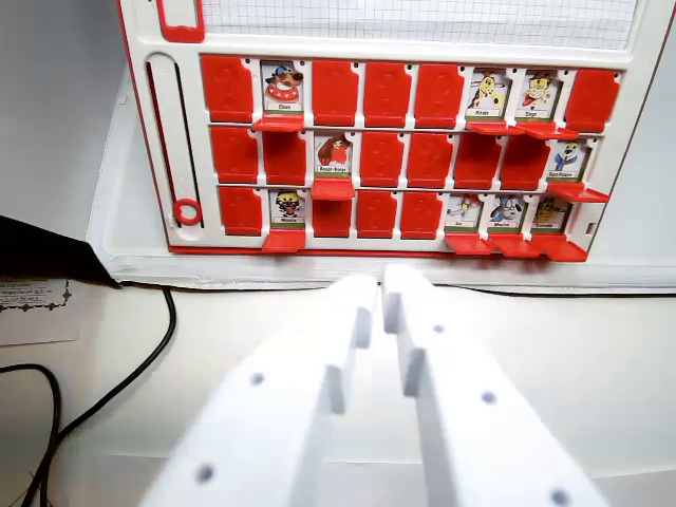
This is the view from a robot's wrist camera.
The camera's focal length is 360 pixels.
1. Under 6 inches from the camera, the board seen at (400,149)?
no
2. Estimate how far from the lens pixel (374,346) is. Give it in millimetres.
Maybe 280 millimetres.
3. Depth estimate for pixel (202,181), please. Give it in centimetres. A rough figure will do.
25 centimetres, roughly.
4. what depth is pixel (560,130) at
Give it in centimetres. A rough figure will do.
The depth is 23 centimetres.
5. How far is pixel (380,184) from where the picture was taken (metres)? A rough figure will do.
Estimated at 0.25 metres.
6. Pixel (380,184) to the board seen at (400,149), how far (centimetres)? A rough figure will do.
About 3 centimetres, straight-line.
